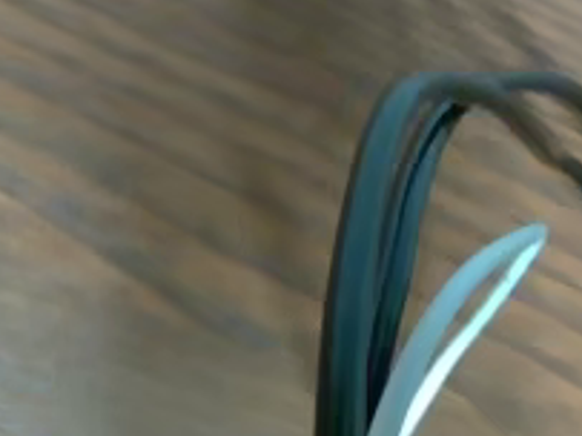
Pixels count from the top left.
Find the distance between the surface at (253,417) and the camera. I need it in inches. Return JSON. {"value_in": 9.6}
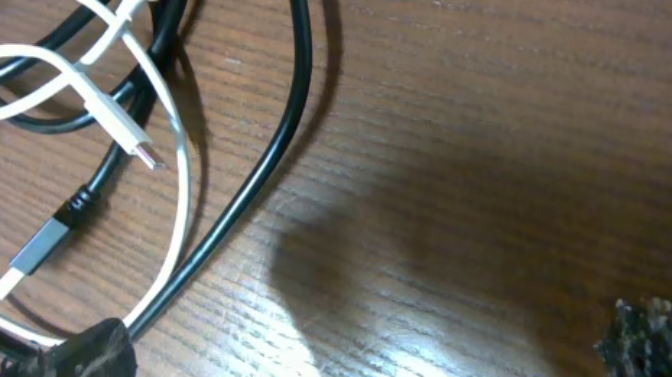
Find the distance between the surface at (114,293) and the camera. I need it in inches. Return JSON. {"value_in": 5.9}
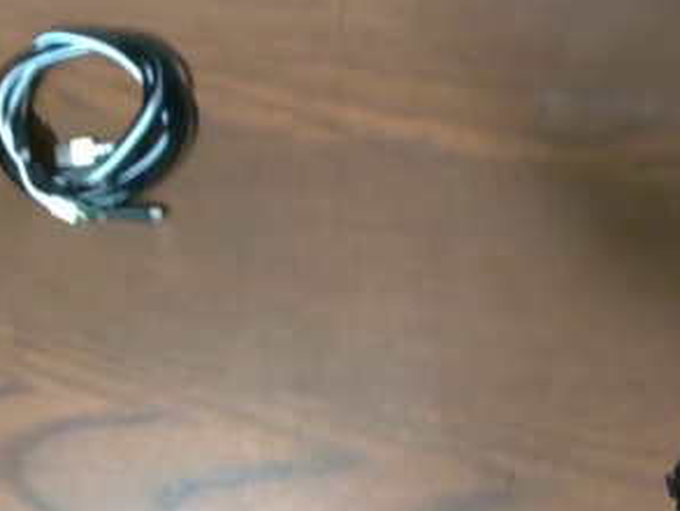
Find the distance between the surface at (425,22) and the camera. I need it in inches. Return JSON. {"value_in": 18.7}
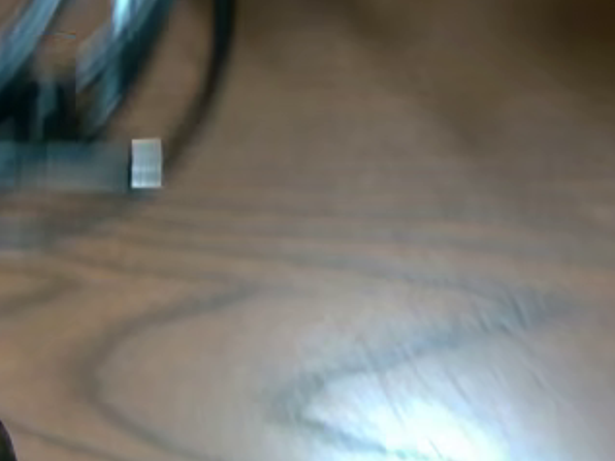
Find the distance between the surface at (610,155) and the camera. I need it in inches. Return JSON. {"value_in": 7.8}
